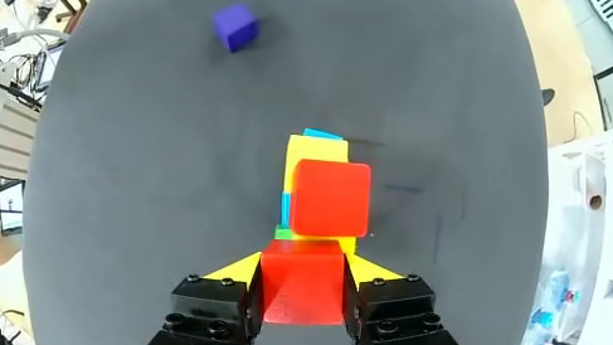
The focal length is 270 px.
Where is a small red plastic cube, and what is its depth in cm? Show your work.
Pixel: (331, 190)
Endpoints: (291, 196), (369, 202)
Size in the image = sqrt((369 - 291)^2 + (202 - 196)^2) = 78 px
Actual size ≈ 3.1 cm
Depth = focal length * actual size / size in the image = 270 * 3.1 / 78 = 10.7 cm
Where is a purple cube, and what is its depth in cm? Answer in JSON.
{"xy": [236, 23], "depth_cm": 20.3}
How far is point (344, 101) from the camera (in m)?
0.237
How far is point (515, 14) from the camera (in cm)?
31.8
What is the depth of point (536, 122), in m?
0.278
